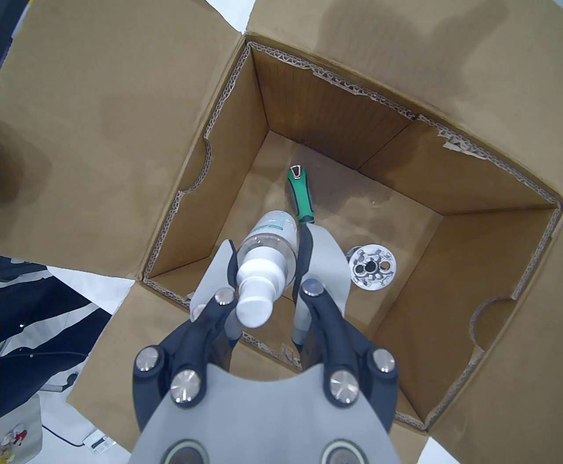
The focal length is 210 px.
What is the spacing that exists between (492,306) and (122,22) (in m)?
0.357

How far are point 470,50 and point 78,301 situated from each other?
1123 mm

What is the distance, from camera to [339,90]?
0.568 ft

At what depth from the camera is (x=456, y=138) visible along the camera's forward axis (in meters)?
0.155

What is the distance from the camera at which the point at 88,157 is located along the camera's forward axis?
0.141 meters

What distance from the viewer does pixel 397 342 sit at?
0.267 metres

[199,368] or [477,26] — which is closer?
[199,368]

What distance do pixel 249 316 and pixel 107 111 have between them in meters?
0.163

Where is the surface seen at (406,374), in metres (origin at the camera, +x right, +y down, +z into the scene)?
(0.147, 0.162, 0.227)

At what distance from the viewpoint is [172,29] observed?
14.1 cm

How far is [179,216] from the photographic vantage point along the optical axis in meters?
0.203

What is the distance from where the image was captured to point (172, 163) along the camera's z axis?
178 mm

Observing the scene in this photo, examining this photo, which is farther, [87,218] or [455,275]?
[455,275]

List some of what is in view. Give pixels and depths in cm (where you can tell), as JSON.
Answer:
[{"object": "clear bottle", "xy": [255, 285]}, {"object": "open cardboard box", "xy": [334, 79], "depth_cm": 16.7}]

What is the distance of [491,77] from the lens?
0.138m

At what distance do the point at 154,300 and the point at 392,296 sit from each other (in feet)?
1.033

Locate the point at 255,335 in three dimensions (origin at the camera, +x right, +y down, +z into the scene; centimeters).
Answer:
(-1.8, 10.2, 20.4)

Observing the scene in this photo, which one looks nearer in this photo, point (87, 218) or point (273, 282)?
point (273, 282)
